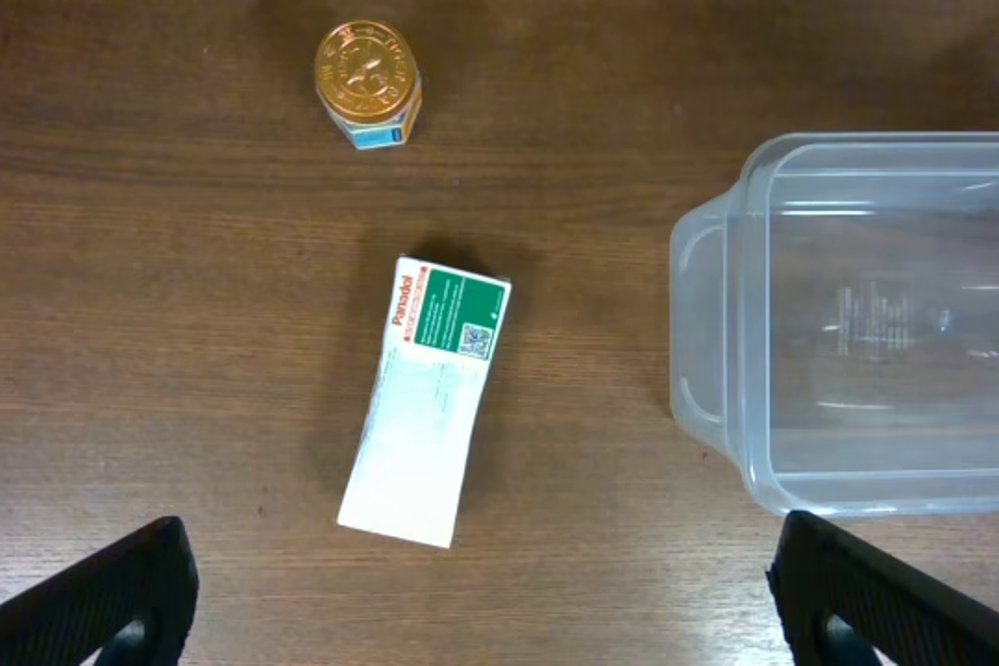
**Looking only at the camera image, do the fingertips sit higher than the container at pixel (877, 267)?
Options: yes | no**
no

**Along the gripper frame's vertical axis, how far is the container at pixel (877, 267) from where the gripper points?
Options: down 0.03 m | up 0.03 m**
down 0.03 m

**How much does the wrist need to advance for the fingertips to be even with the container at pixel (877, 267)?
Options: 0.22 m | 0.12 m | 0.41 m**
0.22 m

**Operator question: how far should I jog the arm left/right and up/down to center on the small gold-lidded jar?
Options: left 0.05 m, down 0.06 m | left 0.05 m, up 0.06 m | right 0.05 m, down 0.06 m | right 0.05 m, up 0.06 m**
left 0.05 m, up 0.06 m

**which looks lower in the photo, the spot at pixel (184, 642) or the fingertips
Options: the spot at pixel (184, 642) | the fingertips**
the spot at pixel (184, 642)

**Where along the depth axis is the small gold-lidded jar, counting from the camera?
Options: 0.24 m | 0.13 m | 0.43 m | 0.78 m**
0.24 m

